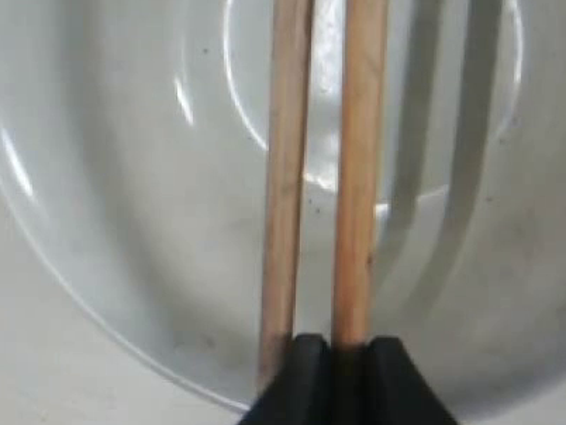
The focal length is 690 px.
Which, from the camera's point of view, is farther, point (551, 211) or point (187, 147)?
point (187, 147)

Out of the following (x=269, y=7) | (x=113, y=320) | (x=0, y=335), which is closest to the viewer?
(x=113, y=320)

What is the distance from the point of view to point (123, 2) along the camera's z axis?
155mm

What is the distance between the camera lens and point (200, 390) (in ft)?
0.447

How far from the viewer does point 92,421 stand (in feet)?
0.733

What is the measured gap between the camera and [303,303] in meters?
0.168

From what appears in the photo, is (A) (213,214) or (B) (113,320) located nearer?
(B) (113,320)

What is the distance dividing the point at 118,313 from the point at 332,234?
0.175 feet

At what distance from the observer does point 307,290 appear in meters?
0.168

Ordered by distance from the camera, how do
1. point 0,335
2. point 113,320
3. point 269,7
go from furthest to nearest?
point 0,335 > point 269,7 > point 113,320

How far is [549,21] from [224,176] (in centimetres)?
8.2

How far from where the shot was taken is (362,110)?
10.4 cm

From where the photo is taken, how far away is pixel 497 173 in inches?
6.02

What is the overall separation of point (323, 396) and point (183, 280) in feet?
0.209

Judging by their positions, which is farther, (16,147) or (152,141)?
(152,141)

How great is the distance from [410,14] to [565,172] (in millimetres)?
48

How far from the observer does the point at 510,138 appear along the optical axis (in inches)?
5.92

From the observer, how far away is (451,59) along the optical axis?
0.151 m

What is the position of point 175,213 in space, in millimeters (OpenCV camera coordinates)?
(-25, 0, 163)

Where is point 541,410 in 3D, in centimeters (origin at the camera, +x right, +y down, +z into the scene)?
(6.5, 5.0, 17.1)

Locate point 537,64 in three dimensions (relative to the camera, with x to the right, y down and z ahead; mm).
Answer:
(54, -32, 145)

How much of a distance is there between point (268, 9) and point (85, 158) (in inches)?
2.10
